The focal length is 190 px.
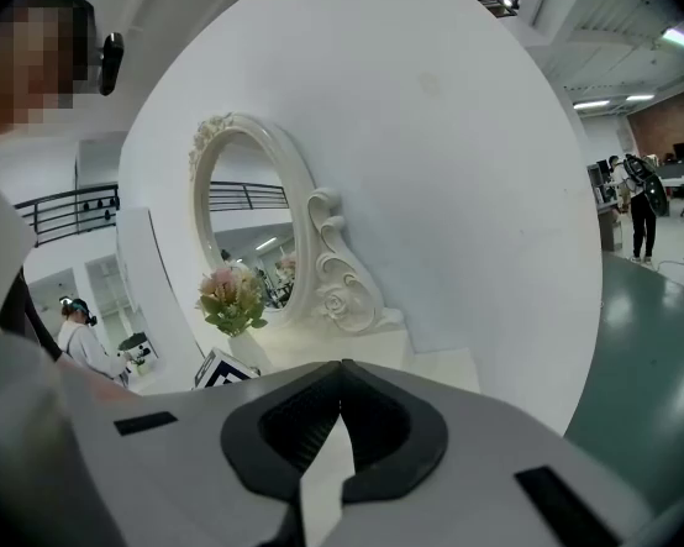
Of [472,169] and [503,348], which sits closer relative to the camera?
[472,169]

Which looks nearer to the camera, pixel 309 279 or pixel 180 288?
pixel 309 279

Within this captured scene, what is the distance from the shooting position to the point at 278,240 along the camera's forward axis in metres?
0.497

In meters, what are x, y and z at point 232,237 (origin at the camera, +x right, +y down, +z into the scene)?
(-0.388, -0.126, 0.602)

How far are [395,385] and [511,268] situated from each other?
35.9cm

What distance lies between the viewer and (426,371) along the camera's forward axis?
0.359 m

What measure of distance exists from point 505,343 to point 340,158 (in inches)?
20.91

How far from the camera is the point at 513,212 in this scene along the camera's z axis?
25.3 centimetres

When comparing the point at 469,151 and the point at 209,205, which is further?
the point at 209,205

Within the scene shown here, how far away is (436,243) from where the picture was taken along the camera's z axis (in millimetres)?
329

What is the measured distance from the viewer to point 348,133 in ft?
1.080

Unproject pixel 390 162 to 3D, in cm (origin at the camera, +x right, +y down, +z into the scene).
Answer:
(9.3, -21.1, 31.8)

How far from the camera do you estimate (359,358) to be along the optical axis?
1.106ft

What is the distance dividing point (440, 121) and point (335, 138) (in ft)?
0.689

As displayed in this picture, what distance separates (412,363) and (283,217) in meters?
0.472

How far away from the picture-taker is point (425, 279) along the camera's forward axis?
1.169ft

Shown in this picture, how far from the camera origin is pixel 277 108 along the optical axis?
1.204 ft

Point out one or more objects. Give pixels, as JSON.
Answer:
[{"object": "oval mirror", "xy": [248, 231]}]
